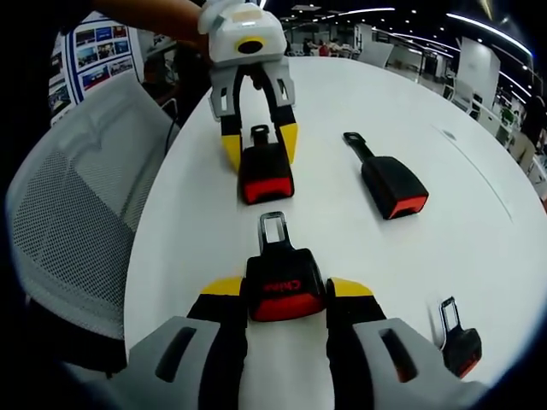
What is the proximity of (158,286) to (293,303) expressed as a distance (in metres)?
0.124

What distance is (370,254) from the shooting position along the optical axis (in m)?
0.133

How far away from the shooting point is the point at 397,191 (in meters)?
0.137

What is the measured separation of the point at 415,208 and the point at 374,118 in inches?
9.51

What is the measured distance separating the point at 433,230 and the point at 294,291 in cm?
15.9

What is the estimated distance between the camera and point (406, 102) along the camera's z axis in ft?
1.289

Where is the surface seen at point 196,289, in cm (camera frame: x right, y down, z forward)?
(-6.8, 7.3, 12.6)

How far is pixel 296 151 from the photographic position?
233mm

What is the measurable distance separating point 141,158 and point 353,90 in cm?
59.2

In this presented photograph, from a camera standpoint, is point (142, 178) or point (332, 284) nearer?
point (332, 284)

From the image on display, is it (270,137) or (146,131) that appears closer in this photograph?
(270,137)

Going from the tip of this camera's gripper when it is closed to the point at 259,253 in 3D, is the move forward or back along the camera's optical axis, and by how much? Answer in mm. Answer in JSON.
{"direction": "forward", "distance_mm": 20}

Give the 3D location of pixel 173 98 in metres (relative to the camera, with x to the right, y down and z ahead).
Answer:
(-1.050, -1.027, 1.375)

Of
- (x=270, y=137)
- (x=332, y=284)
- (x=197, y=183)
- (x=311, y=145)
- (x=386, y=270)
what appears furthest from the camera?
(x=270, y=137)

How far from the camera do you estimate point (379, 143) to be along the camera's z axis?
0.777 ft

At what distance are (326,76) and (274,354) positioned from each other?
2.623ft

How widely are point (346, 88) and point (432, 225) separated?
1.599ft

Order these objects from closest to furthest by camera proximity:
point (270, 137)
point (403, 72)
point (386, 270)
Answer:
1. point (386, 270)
2. point (270, 137)
3. point (403, 72)

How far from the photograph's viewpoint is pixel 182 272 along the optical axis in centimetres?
13.5

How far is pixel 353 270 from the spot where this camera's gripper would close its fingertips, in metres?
0.055

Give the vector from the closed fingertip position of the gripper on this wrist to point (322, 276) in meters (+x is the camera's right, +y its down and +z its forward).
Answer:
(0.029, -0.004, 0.002)

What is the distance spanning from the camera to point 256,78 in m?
0.190

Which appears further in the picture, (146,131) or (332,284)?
(146,131)

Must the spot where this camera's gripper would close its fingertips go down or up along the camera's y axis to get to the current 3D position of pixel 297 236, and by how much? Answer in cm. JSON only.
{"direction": "up", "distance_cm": 3.2}

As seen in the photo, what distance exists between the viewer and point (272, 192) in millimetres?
167

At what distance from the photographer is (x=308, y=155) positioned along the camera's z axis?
0.737 feet

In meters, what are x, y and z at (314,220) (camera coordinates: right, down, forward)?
(0.033, 0.018, 0.161)
